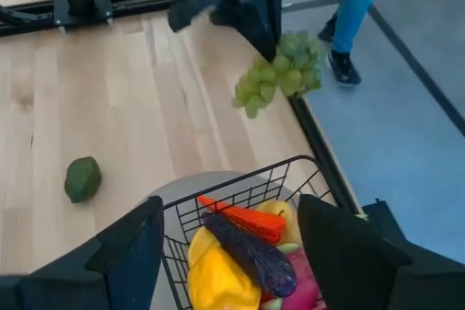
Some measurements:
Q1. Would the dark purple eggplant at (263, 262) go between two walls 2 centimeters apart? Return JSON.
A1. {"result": false}

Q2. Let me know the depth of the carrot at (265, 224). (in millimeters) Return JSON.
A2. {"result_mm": 368}

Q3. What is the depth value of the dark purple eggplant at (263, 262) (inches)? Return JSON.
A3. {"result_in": 12.1}

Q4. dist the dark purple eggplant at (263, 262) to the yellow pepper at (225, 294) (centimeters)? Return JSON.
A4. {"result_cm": 5.3}

